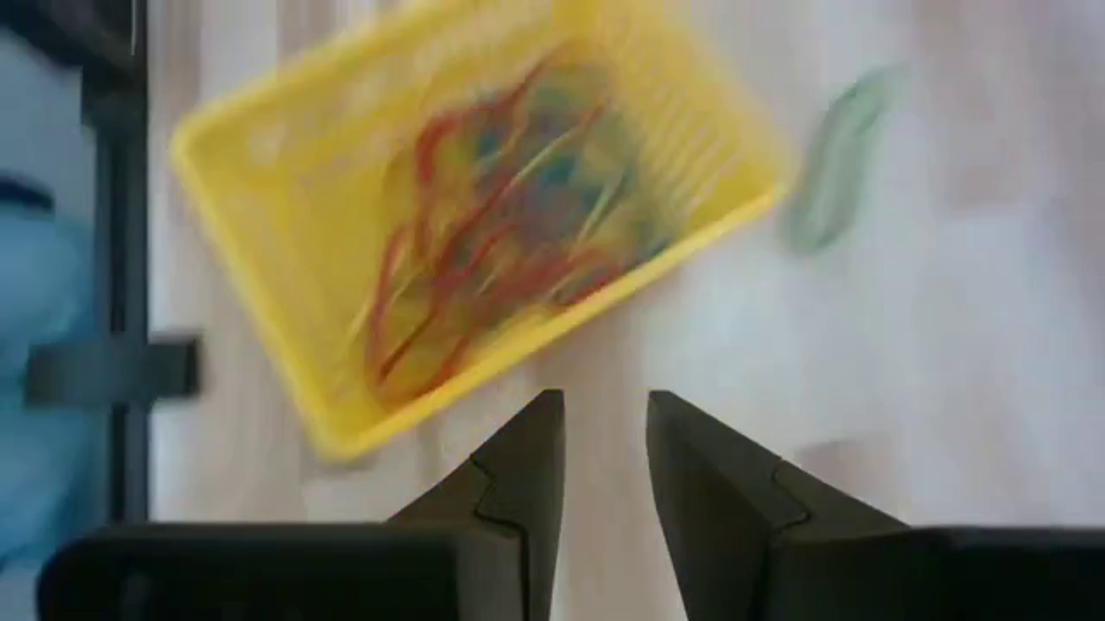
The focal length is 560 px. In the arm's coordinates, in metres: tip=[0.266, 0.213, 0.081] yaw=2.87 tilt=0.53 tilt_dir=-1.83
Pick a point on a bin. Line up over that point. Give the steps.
Bin: pixel (311, 414)
Going straight down, the gripper lands at: (584, 411)
Offset right in the image ≈ -0.075 m
Offset up in the image ≈ -0.001 m
Image right, in the arm's axes = (cos(yaw), sin(yaw)) = (cos(2.87), sin(2.87)) = (-0.963, 0.268)
Image up, in the arm's axes = (-sin(yaw), cos(yaw)) = (-0.268, -0.963)
Move = offset right × image right + offset up × image up = -0.075 × (-0.963, 0.268) + (-0.001) × (-0.268, -0.963) = (0.072, -0.019) m
Goal = tip + move = (0.266, 0.213) + (0.072, -0.019) = (0.338, 0.194) m
Length of the move = √(0.072² + (-0.019)²) = 0.074 m
Already lined up (within 0.02 m)? 0.074 ≥ 0.02, so no
